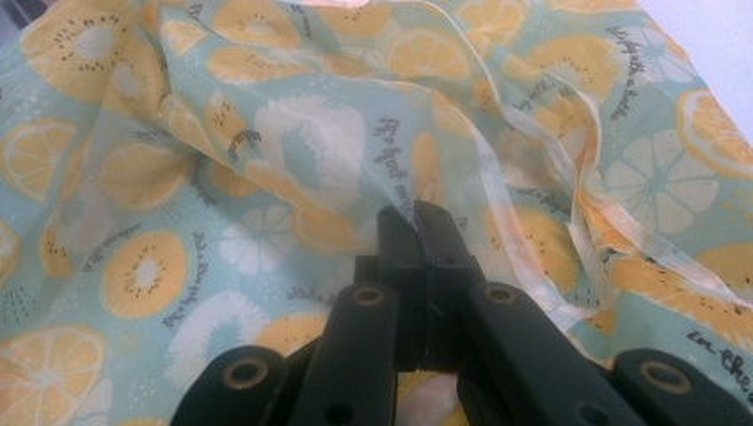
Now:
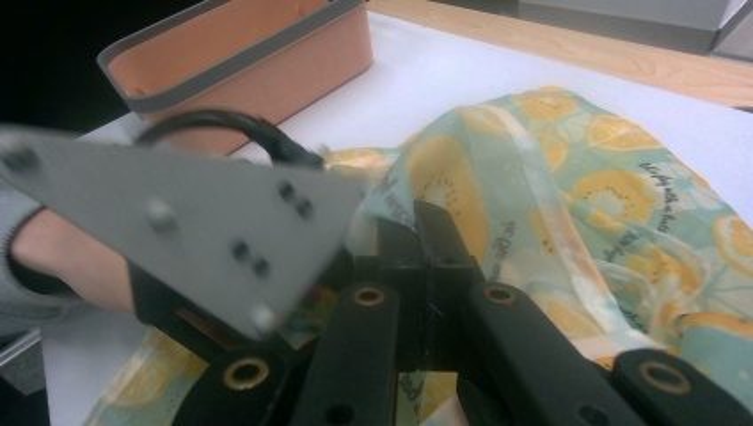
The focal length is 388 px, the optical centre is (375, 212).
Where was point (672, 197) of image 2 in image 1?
[637, 68]
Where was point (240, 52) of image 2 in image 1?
out of view
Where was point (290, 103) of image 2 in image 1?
out of view
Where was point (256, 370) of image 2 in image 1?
on the gripper
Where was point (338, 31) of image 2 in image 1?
out of view
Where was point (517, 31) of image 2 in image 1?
out of view
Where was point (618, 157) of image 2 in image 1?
[586, 21]
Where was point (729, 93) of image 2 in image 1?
out of view
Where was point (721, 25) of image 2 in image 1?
out of view
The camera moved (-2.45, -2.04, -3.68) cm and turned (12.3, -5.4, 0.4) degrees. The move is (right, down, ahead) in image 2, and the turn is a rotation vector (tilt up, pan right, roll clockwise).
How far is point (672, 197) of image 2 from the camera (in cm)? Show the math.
Match in image 1: (637, 68)
Lens distortion: small
Without the rotation = (637, 68) rotated by (-12.3, 5.4, -0.4) degrees = (676, 149)
Disparity in y = 149 − 197 = -48 px
Pixels from centre = 149 − 212 = -63 px
Depth = (focal length × move down − pixels from centre × move ahead) ÷ disparity = (388 × (-2.04) − (-63) × (-3.68)) ÷ (-48) = (-791.52 − 231.84) ÷ (-48) = -1023.36 ÷ (-48) = 21.3 cm
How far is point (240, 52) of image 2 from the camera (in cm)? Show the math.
Match in image 1: out of view, so can't triangulate
Estimated depth ≈ 33.4 cm
